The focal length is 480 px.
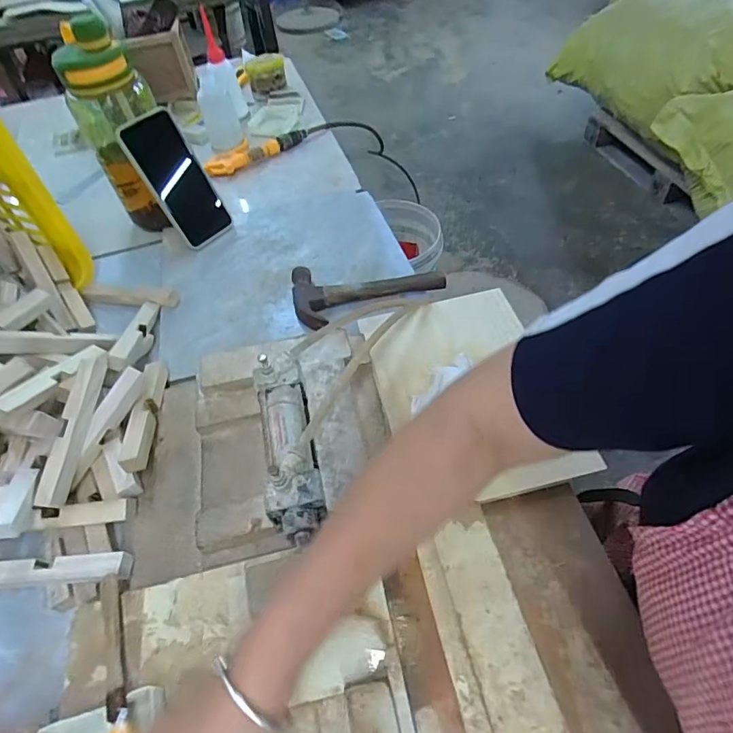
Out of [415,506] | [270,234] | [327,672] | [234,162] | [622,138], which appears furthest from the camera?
[622,138]

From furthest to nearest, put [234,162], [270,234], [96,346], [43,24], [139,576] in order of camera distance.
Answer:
[43,24], [234,162], [270,234], [96,346], [139,576]

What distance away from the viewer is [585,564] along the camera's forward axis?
381mm

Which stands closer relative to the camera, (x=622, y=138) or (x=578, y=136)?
(x=622, y=138)

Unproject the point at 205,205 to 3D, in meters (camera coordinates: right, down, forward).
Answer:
(-0.227, -0.227, 0.671)

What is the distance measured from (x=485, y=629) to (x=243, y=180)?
2.410ft

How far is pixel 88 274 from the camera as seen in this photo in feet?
2.068

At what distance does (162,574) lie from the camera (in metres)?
0.403

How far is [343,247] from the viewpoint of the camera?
0.656 m

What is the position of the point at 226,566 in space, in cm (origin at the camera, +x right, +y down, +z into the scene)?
(-11.2, 16.0, 38.3)

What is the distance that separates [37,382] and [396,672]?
15.68 inches

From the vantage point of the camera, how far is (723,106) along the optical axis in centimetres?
128.8

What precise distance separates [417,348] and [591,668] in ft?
1.013

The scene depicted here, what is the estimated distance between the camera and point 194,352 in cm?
56.7

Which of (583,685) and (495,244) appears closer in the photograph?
(583,685)

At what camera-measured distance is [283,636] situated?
9.95 inches

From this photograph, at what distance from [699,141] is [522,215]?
58.7cm

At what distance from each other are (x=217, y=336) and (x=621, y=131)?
1864mm

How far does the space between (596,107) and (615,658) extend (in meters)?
2.134

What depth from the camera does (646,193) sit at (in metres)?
1.739

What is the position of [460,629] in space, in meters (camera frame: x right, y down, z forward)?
(0.067, 0.186, 0.338)

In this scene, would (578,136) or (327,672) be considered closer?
(327,672)

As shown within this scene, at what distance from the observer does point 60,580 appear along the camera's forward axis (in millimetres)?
398
